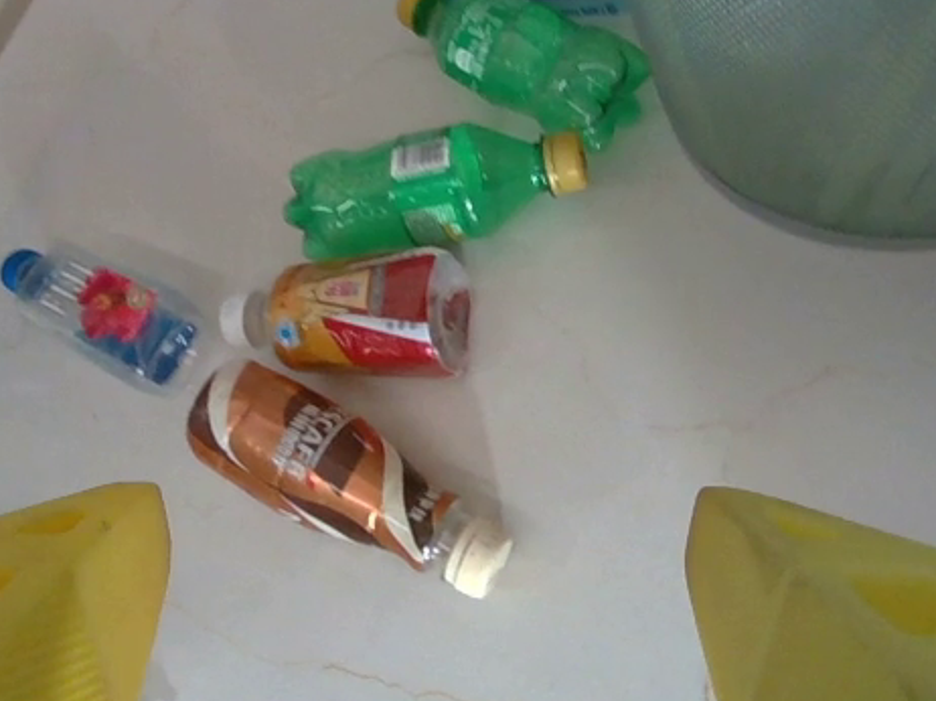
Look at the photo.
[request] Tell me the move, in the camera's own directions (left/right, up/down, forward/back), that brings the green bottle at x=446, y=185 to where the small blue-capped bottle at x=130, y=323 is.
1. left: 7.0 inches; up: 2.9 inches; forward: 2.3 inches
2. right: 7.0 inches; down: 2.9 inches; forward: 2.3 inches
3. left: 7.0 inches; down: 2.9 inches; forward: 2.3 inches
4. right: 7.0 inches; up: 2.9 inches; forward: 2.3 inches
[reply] 3
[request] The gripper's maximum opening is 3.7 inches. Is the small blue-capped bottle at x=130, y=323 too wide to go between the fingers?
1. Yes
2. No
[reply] 2
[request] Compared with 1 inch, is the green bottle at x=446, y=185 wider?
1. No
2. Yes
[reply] 2
